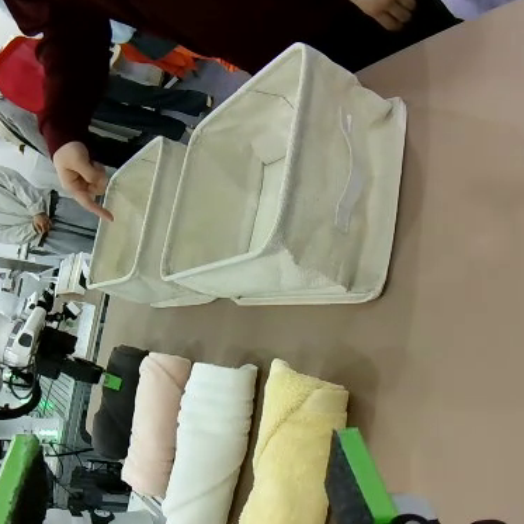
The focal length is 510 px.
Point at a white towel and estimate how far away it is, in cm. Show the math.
Pixel: (218, 399)
Edges: (178, 444), (244, 456)
Size in pixels = √((244 − 178)² + (456 − 444)²) = 67 px
Physical size ≈ 7.9 cm
Distance from the camera = focal length × physical size / size in pixels = 510 × 7.9 / 67 = 60.1 cm
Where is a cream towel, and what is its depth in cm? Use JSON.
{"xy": [162, 372], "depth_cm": 72.7}
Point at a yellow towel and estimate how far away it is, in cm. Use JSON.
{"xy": [284, 513], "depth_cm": 42.2}
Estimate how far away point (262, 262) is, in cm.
43.7
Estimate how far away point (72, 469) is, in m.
2.062
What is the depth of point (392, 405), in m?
0.416
